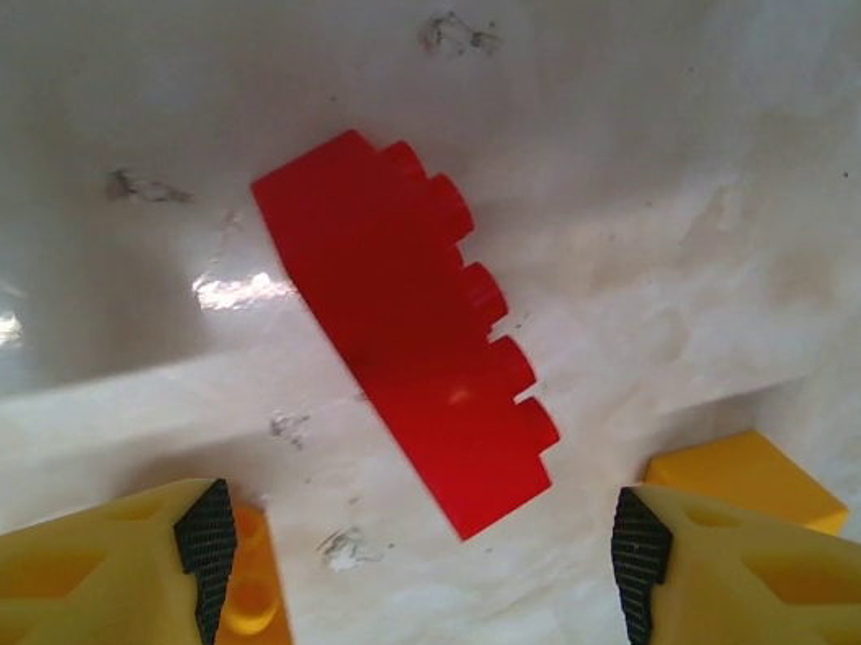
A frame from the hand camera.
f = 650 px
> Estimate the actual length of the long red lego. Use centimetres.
Looks like 6.8 cm.
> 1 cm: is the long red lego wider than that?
Yes
